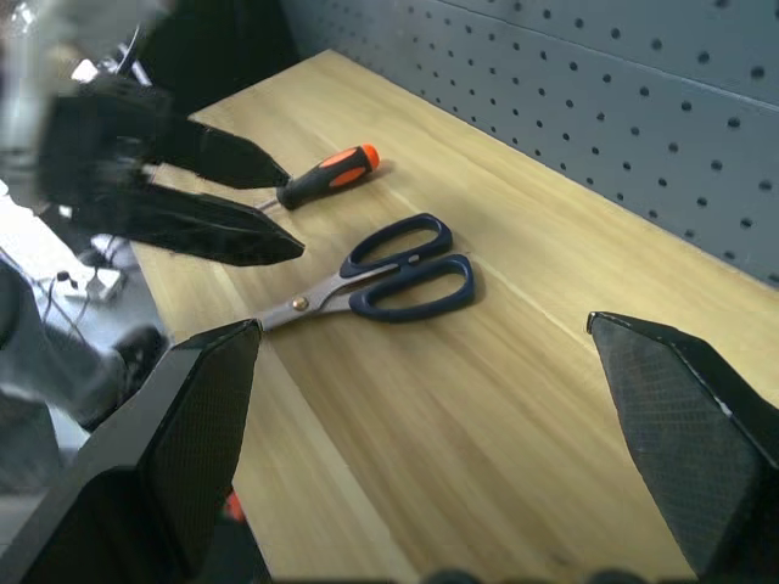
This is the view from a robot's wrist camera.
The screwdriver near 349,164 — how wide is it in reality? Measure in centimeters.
Roughly 2.4 centimeters.
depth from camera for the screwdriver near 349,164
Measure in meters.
Roughly 0.373 meters.
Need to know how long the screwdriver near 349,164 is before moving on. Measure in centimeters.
Best guess, 8.7 centimeters.
